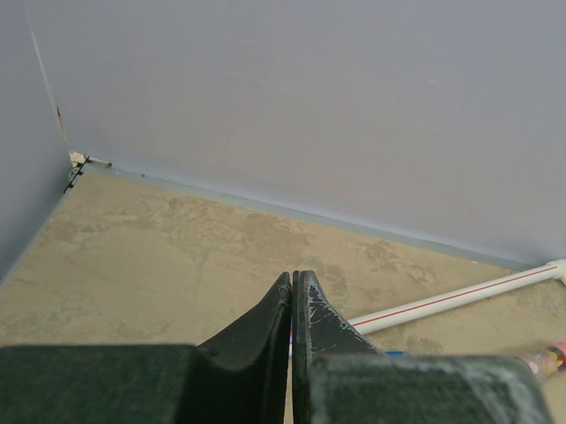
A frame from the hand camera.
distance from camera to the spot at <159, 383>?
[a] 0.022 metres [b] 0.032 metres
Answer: b
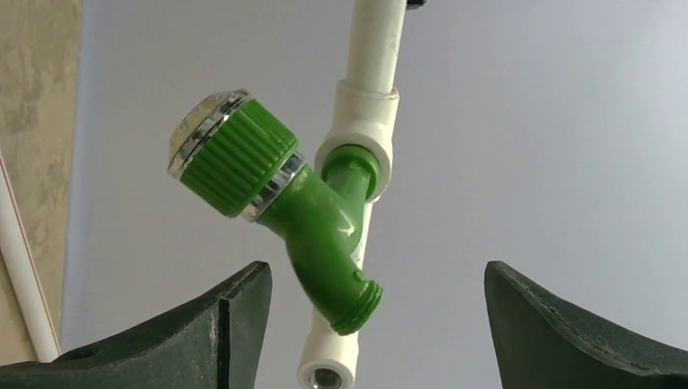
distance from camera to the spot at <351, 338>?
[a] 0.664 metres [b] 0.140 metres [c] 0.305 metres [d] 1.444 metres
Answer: c
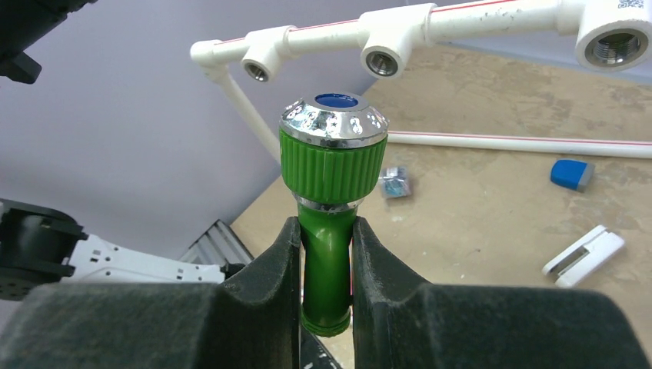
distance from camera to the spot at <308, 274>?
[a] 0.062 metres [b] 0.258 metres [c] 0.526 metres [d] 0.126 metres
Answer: d
